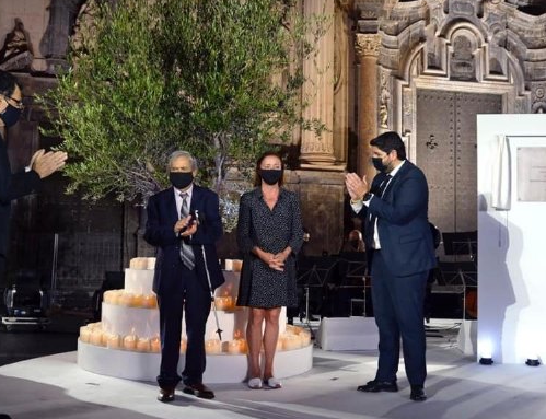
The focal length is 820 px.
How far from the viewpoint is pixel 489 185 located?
8235mm

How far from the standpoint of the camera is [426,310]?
12560mm

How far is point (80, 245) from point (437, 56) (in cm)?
937

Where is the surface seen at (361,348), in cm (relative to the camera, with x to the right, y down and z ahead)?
(101, 158, 936)

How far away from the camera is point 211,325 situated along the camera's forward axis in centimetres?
730

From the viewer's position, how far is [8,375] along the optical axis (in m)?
7.00

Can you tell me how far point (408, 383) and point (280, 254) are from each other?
154cm

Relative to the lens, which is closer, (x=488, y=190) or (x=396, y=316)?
(x=396, y=316)

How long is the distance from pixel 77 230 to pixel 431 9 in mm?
9568

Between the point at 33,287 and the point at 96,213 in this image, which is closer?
the point at 33,287

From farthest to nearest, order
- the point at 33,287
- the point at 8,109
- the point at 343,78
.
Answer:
1. the point at 343,78
2. the point at 33,287
3. the point at 8,109

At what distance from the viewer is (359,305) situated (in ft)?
46.0

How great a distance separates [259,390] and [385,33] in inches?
540

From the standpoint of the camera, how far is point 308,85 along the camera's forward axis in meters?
16.5

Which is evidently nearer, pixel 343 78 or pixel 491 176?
pixel 491 176

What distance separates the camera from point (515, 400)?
6.05 meters

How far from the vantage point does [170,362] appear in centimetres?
589

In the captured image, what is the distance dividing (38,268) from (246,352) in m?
9.76

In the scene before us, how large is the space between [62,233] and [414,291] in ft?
36.7

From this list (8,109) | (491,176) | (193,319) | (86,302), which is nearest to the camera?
(8,109)

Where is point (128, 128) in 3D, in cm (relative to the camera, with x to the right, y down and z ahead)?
(-159, -89, 906)

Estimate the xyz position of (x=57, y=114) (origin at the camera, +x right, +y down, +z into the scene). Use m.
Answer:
(-4.21, -1.86, 16.08)

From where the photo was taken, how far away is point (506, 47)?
19938 millimetres
